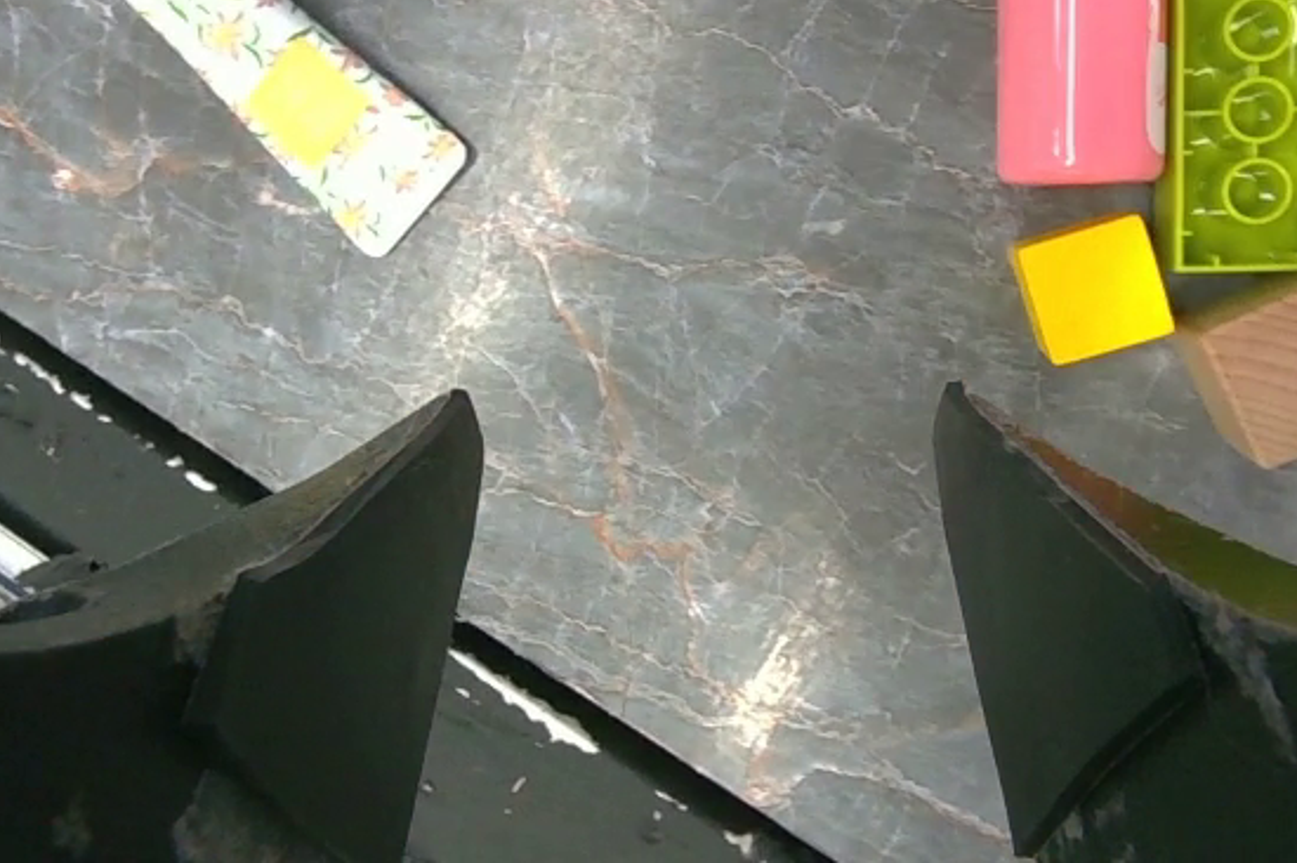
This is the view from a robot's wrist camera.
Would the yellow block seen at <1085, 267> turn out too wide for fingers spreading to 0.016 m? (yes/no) yes
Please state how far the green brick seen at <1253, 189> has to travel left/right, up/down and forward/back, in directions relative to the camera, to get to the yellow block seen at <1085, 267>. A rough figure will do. 0.03 m to the left / 0.02 m down / 0.00 m forward
